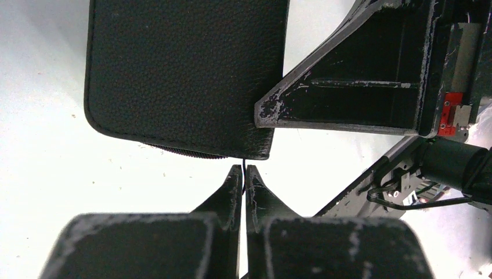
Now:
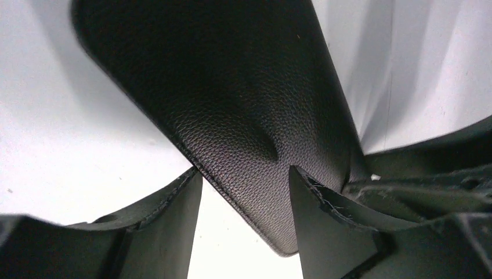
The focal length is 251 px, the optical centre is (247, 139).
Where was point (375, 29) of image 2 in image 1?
out of view
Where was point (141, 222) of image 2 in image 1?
on the gripper
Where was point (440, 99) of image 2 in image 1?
out of view
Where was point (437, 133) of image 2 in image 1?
[319, 13]
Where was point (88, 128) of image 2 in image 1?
out of view
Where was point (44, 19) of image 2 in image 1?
out of view
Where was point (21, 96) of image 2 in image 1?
out of view
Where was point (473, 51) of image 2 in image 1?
out of view
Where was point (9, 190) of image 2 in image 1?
out of view
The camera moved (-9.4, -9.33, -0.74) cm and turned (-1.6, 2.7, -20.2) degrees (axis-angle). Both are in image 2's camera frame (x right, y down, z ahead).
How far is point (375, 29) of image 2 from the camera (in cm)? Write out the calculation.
In image 1: out of view, so can't triangulate
Estimated depth: about 17.3 cm
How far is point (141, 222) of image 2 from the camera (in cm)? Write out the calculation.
In image 1: it moves with the camera, so can't triangulate
Estimated depth: about 6.7 cm
